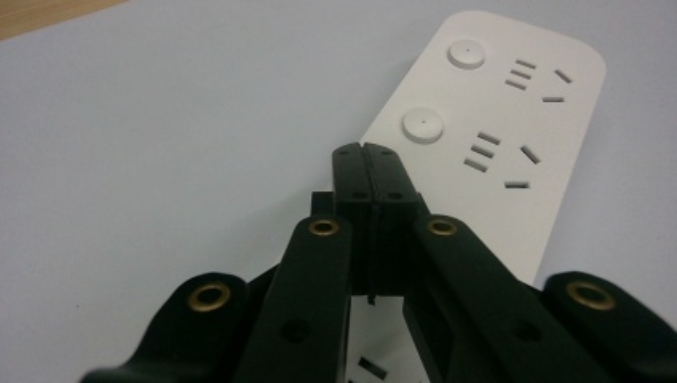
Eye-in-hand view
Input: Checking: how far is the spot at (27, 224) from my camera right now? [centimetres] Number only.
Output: 15
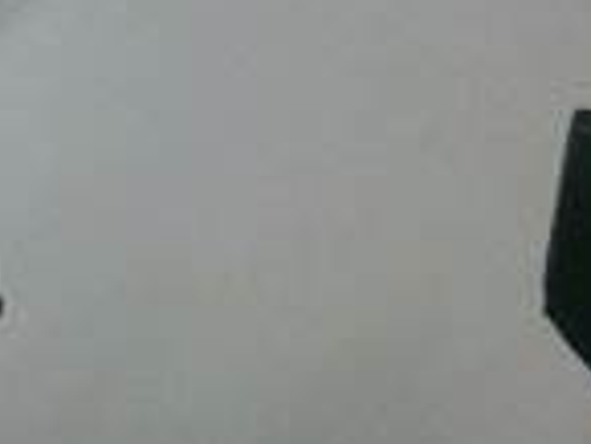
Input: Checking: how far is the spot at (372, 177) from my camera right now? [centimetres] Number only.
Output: 24
